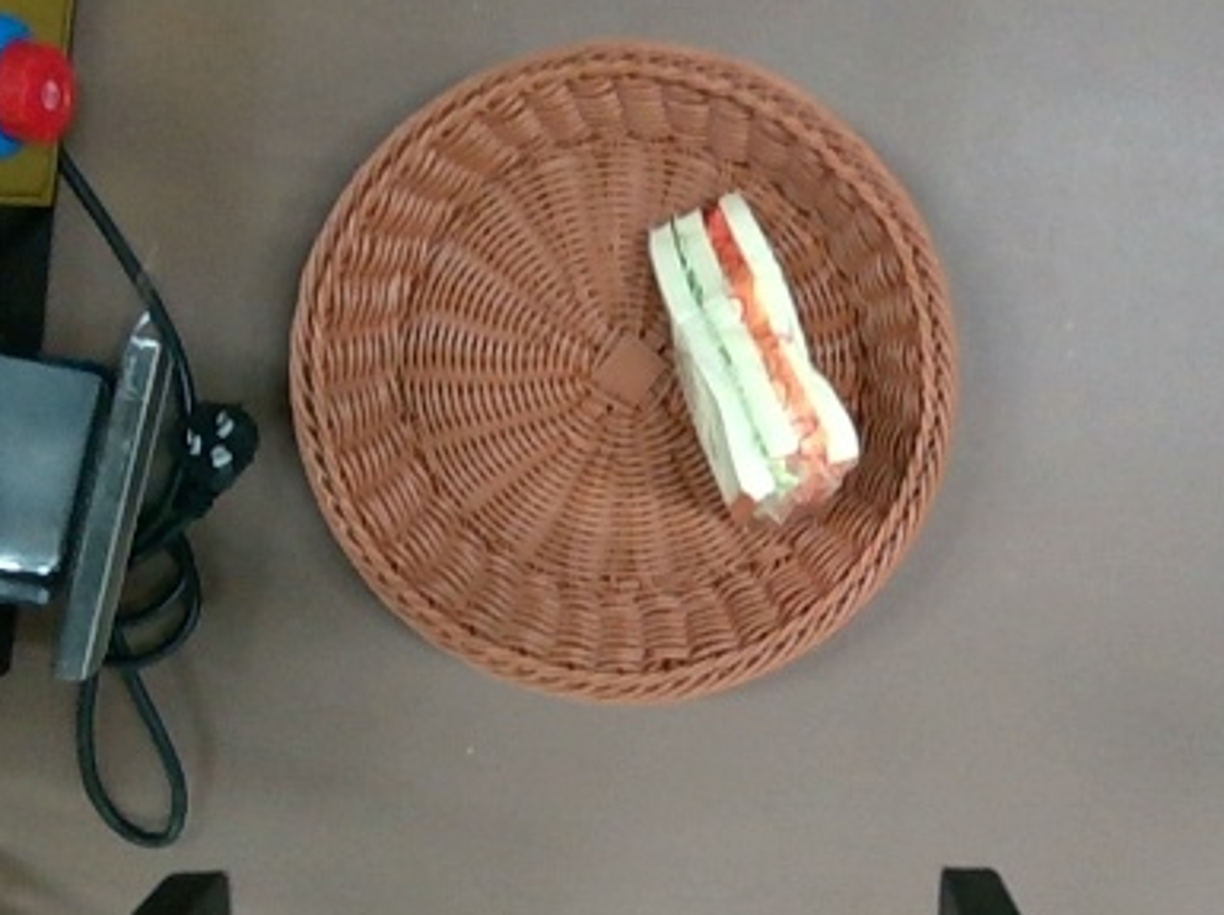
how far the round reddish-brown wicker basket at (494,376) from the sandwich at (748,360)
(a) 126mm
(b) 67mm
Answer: a
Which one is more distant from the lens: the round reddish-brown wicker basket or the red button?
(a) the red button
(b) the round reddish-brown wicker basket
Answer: b
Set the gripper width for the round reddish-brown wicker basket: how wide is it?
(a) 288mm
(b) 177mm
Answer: a
